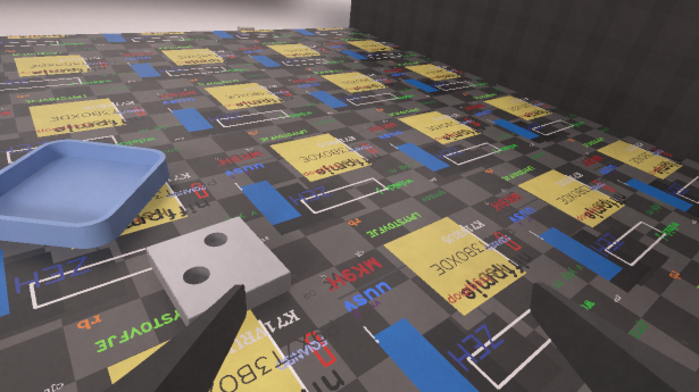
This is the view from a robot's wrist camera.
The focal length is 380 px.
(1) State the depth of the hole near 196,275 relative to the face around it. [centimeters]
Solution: 0.9
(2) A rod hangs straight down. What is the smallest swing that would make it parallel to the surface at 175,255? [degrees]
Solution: 90
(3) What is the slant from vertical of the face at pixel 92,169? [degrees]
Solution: 90
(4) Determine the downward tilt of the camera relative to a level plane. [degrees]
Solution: 33
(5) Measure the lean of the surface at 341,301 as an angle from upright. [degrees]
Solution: 90
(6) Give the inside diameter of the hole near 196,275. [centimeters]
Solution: 1.4
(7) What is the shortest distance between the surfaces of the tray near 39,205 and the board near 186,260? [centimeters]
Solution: 3.8
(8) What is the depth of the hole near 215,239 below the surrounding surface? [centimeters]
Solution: 0.7
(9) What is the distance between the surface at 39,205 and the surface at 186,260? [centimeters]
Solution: 13.3
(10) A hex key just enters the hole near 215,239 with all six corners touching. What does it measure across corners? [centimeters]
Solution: 1.4
